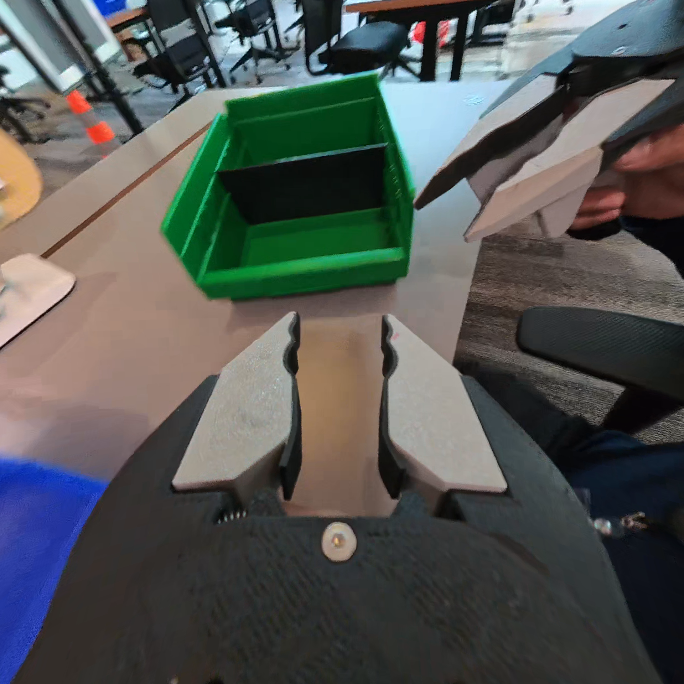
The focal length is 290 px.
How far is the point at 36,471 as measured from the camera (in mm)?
245

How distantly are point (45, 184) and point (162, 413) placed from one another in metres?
3.486

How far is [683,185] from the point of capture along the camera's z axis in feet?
0.585

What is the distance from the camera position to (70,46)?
631mm

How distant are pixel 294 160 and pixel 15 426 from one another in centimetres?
38.7

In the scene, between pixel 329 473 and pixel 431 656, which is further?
pixel 329 473

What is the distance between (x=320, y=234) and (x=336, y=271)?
0.119m

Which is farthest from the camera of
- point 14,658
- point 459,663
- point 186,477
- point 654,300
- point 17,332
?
point 654,300

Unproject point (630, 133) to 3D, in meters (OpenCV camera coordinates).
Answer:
(0.128, -0.093, 0.127)

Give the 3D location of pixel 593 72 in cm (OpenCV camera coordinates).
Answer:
(13.7, -14.7, 15.7)

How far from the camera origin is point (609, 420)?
0.415m

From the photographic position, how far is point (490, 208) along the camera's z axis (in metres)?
0.152

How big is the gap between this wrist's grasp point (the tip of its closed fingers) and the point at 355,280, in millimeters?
141

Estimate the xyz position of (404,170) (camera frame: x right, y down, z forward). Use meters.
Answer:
(0.053, -0.147, 0.245)

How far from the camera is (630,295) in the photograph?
1120 mm

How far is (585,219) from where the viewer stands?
0.205 metres

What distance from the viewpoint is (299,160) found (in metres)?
0.320

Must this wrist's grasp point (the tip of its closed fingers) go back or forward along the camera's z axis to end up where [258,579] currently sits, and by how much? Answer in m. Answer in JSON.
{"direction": "back", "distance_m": 0.107}

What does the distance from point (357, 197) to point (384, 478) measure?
0.357 meters

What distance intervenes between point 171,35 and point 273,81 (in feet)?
3.707

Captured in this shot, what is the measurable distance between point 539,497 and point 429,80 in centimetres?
198.4

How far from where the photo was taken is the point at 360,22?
200.2 centimetres

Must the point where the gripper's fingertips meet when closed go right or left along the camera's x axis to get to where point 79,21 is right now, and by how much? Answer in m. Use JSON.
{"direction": "left", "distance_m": 0.587}

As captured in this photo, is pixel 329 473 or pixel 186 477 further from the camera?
pixel 329 473

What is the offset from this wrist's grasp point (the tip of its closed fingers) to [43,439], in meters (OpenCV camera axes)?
(-0.273, 0.104, 0.110)

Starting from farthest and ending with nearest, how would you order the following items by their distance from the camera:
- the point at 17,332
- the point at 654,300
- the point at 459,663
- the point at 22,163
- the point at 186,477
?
the point at 654,300
the point at 17,332
the point at 22,163
the point at 186,477
the point at 459,663

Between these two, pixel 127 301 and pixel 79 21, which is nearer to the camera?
pixel 127 301
